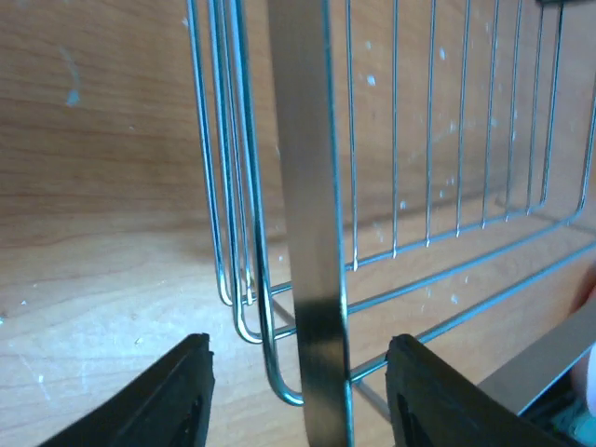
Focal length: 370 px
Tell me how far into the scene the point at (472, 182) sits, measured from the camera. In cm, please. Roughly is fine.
28
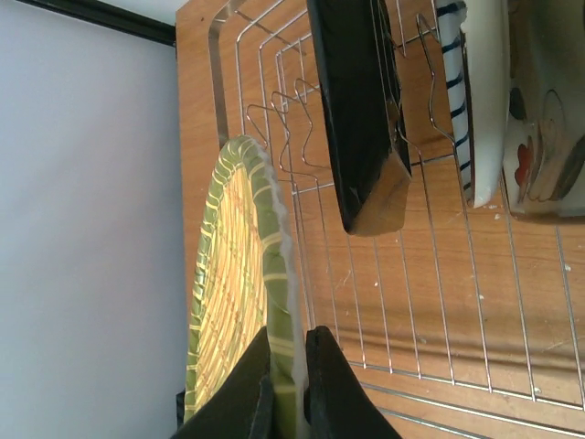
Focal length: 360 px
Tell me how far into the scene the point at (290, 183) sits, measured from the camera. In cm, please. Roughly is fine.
46
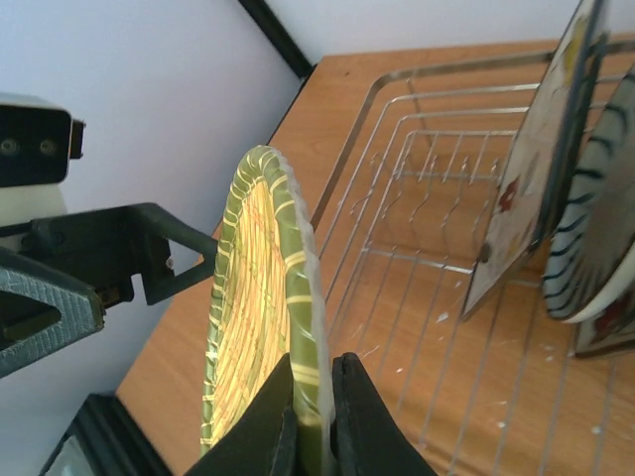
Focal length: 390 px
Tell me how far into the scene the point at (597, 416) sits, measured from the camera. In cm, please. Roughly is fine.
30
